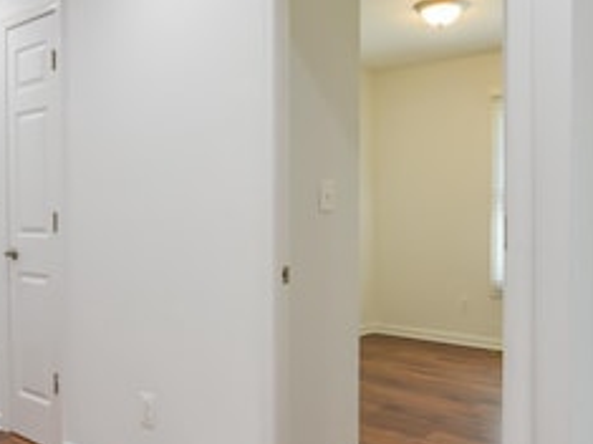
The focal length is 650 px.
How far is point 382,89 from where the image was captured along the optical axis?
21.3 ft

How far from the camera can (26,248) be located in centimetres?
334

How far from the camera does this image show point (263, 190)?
226cm

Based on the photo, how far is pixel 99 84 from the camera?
9.50ft

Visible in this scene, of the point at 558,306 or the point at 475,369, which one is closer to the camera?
the point at 558,306

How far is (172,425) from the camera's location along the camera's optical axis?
2.60 m

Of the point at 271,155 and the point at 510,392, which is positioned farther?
the point at 271,155

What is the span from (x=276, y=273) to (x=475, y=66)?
14.1ft

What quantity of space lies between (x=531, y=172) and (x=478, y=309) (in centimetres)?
442

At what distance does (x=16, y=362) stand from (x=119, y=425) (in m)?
0.95

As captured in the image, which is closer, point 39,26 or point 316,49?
point 316,49

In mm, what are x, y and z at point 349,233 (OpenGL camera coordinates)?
(236, -47, -2951)

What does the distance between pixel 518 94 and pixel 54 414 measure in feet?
8.72

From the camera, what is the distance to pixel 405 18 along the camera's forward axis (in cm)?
488

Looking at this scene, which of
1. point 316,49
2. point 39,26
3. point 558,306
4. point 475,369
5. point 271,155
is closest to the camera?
point 558,306

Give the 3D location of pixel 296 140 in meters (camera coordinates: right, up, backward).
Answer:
(0.00, 0.33, -2.62)

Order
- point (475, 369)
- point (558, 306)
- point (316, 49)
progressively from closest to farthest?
point (558, 306), point (316, 49), point (475, 369)

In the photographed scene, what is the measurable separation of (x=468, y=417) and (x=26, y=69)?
3154 millimetres

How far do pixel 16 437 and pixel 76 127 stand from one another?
66.3 inches

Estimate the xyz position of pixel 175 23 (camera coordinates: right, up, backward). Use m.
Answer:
(-0.49, 0.79, -2.58)

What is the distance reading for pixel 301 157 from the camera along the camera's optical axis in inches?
104

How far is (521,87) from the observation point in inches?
66.2

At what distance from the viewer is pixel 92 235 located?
295 centimetres
